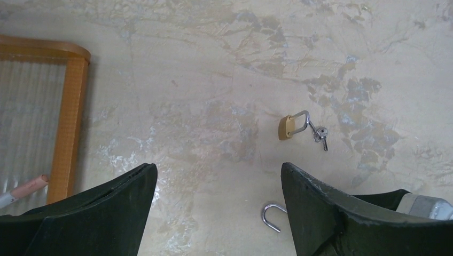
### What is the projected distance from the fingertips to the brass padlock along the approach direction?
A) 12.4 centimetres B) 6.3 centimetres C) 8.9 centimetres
A

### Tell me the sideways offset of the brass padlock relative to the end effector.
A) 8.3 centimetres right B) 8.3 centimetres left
A

